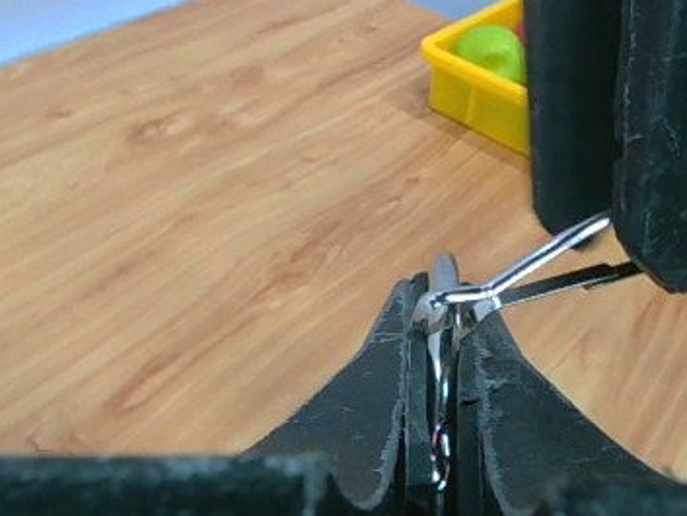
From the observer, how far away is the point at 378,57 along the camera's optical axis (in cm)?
79.7

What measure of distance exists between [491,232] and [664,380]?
165 millimetres

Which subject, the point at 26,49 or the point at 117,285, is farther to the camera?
the point at 26,49

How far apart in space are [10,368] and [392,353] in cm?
42.7

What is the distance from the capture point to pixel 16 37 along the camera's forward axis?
2.465 ft

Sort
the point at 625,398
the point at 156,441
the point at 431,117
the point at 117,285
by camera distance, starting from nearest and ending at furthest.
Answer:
the point at 156,441
the point at 625,398
the point at 117,285
the point at 431,117

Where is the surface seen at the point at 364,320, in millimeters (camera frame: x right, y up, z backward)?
(15, -39, -536)

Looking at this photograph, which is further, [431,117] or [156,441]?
[431,117]

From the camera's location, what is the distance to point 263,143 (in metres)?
0.670

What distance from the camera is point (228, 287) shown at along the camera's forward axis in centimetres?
54.9

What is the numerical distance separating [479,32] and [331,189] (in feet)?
0.646

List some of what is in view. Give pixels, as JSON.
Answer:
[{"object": "thin silver keyring", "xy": [442, 370]}]

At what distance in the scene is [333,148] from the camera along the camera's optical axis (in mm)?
673

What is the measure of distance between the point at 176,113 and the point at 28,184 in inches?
5.24

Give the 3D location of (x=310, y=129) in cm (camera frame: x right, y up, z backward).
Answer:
(-2.5, 10.6, -69.3)

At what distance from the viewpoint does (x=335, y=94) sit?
735mm

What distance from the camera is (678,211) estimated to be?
100 millimetres

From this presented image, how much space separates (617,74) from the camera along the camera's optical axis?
117 mm
